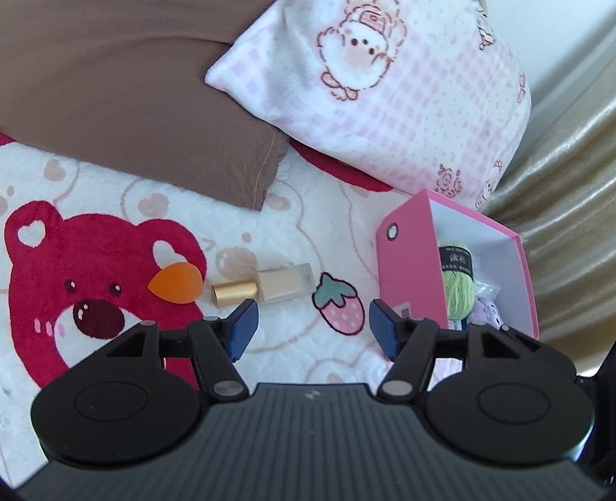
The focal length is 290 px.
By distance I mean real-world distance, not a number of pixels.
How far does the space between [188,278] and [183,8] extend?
0.914 feet

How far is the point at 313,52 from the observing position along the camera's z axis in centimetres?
24.9

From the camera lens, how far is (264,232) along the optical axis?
1.102ft

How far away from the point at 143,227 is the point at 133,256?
3.4cm

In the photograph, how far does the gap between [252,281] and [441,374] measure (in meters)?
0.31

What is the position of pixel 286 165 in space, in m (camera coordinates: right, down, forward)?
(-0.034, -0.100, 0.391)

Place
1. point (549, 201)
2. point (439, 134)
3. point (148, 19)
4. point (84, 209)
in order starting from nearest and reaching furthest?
1. point (148, 19)
2. point (84, 209)
3. point (439, 134)
4. point (549, 201)

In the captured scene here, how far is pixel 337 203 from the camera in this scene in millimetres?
401

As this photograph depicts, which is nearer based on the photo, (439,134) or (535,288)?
(439,134)

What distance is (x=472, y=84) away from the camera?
1.252ft

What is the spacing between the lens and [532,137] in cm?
64.2

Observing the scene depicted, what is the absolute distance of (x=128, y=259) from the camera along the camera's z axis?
0.806ft

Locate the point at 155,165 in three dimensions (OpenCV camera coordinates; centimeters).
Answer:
(-16.9, -7.9, 27.4)

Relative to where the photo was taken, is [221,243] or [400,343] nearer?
[400,343]

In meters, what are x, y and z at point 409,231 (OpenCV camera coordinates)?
(0.125, -0.008, 0.351)

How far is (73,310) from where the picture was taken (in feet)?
0.65

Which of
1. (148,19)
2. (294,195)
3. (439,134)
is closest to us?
(148,19)

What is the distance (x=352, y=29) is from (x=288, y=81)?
0.09 m

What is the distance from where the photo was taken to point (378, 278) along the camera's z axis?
0.39 metres

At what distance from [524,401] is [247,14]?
1.174 feet

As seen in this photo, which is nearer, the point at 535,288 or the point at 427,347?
the point at 427,347

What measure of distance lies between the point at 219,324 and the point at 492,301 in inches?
19.43

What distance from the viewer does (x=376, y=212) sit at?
43.2cm
